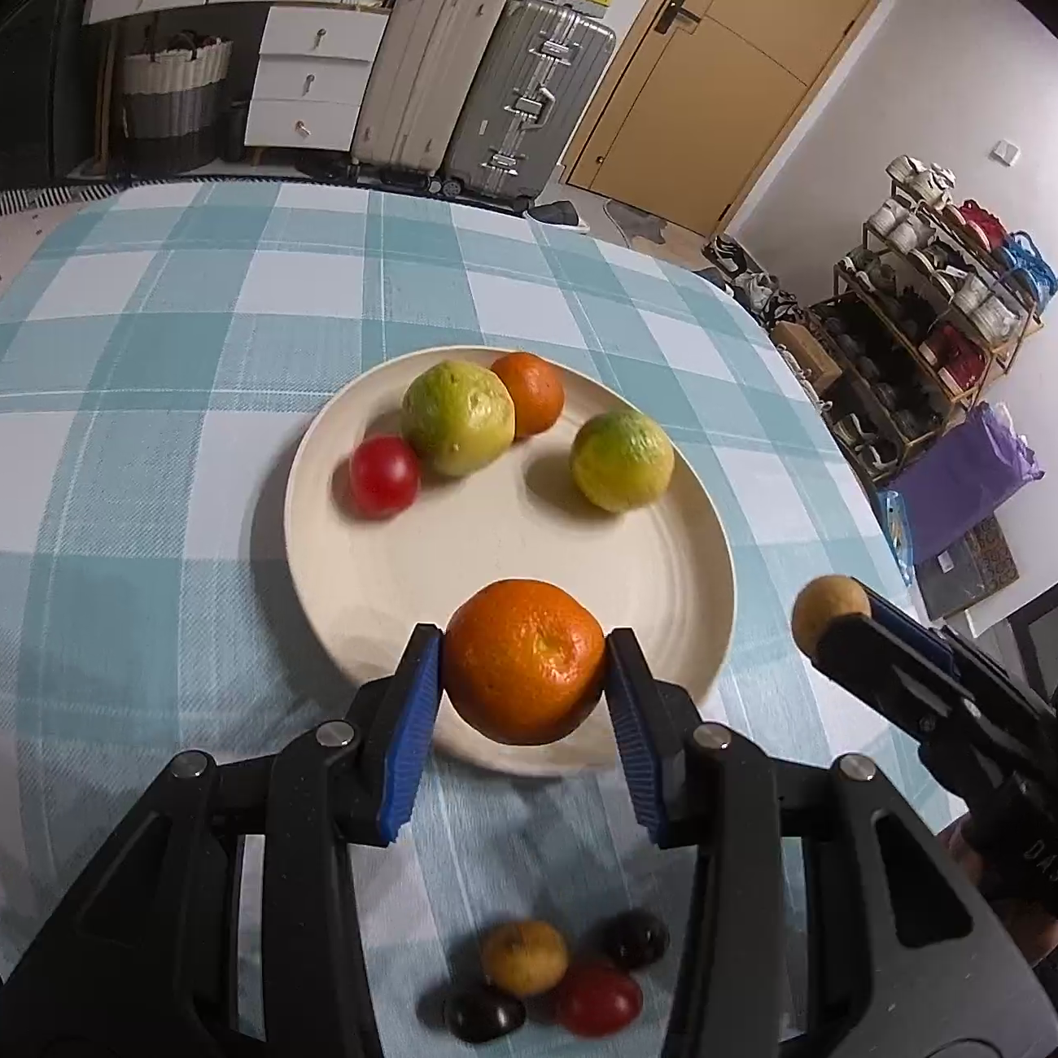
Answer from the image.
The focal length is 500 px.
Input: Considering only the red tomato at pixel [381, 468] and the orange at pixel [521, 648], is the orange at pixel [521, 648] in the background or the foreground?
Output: The foreground
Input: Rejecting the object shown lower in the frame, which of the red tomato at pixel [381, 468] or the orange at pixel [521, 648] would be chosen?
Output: The red tomato
